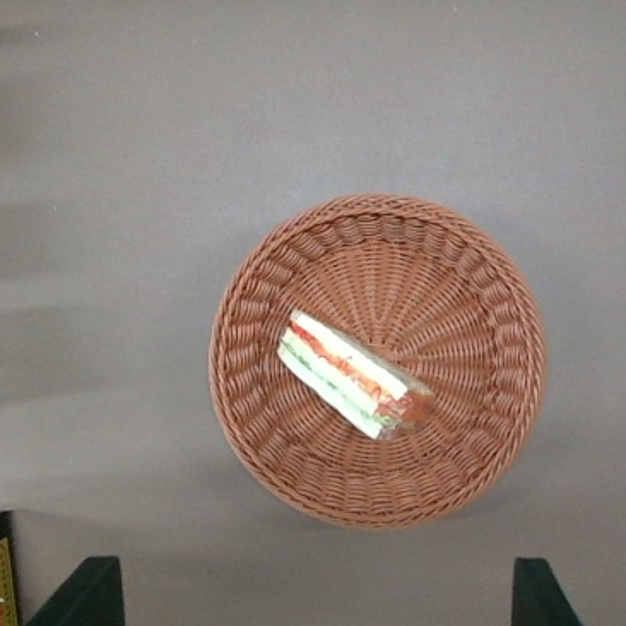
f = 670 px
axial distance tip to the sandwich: 36.4 cm
